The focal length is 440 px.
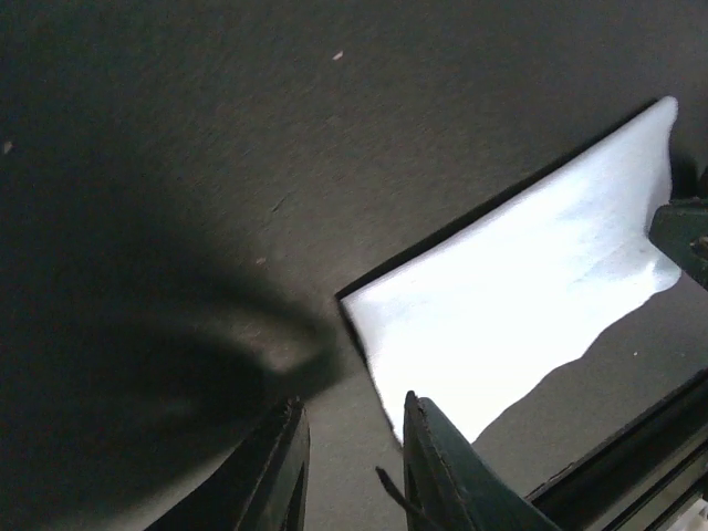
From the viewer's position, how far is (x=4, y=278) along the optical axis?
70mm

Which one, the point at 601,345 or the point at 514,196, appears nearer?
the point at 514,196

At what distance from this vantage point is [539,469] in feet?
0.547

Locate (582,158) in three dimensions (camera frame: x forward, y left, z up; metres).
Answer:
(0.134, -0.071, 0.034)

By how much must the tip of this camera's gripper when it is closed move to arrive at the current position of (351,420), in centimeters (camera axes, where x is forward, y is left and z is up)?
(1.8, 0.2, -0.7)

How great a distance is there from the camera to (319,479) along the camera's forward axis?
11.3 cm

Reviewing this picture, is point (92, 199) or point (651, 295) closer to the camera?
point (92, 199)

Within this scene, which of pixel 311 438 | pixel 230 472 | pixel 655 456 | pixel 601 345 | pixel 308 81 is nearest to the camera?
pixel 230 472

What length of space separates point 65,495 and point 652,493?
0.881 ft

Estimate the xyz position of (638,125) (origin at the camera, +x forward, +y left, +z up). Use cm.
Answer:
(14.4, -9.5, 4.8)

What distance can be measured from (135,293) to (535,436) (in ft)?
0.479

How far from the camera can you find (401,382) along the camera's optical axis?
0.389ft

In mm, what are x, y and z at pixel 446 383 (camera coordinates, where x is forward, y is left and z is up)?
(128, -27, -34)

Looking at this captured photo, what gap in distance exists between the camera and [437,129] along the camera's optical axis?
105mm

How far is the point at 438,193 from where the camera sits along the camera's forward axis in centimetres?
11.0

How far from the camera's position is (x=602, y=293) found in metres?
0.159

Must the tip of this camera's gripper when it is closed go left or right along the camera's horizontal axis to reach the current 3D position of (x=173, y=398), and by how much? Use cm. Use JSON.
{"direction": "left", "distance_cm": 3.8}

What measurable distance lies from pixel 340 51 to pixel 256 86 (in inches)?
0.78

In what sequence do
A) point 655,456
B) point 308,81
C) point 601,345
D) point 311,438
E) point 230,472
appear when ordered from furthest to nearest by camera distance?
1. point 655,456
2. point 601,345
3. point 311,438
4. point 308,81
5. point 230,472

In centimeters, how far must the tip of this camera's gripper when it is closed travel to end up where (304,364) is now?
1.8

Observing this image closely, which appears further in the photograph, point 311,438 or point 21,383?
point 311,438

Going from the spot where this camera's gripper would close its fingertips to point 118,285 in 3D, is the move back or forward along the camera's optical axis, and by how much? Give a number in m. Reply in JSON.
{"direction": "back", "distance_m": 0.017}

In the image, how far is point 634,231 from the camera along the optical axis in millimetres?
159

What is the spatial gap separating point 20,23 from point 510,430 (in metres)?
0.165

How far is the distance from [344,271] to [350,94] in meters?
0.039

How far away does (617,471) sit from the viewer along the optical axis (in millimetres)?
220

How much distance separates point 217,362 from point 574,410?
144mm
